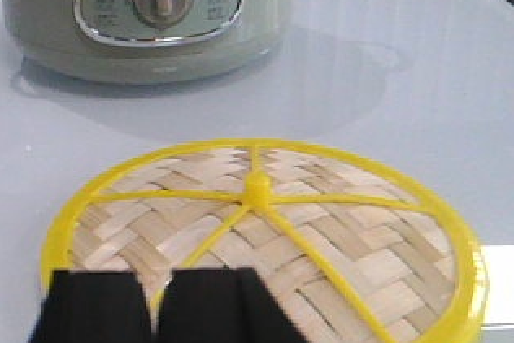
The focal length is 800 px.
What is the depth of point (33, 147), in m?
0.551
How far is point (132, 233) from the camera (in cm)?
39.9
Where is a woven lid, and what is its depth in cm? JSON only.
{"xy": [370, 262], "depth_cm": 37.0}
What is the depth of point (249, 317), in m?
0.101
